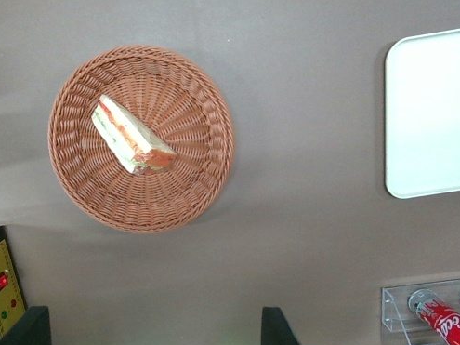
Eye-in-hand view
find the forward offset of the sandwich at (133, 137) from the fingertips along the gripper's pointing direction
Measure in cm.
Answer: About 36.4 cm
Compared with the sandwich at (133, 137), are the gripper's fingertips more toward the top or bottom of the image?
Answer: Bottom
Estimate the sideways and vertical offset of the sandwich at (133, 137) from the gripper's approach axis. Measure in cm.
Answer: Left 5.9 cm, then up 7.8 cm
